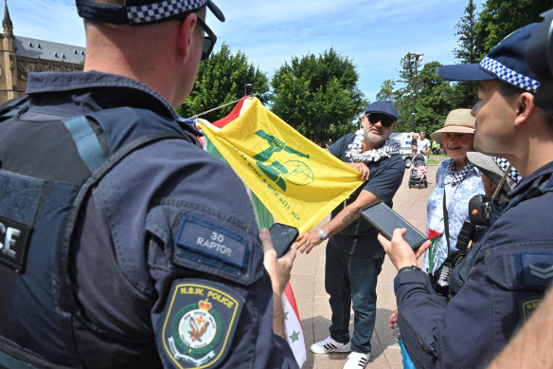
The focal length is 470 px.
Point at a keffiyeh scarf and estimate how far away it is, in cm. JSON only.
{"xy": [369, 154], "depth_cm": 290.1}
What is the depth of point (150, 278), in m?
0.970
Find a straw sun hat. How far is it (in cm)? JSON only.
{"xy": [455, 124], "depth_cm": 281.6}
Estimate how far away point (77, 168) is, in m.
0.990
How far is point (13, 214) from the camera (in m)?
1.028
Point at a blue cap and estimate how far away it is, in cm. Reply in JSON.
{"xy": [500, 64], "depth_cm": 144.4}
